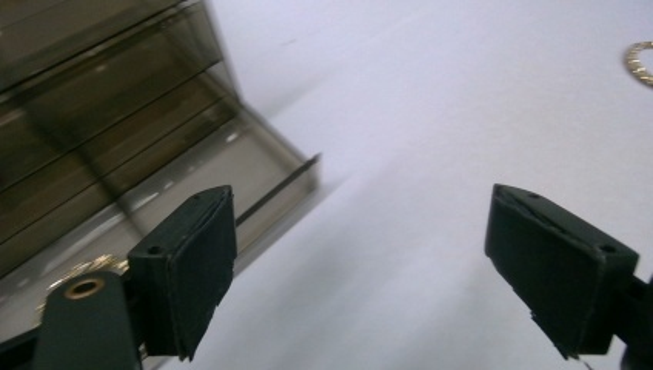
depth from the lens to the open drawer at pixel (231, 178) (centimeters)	17.6
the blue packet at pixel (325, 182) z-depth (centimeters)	No blue packet visible
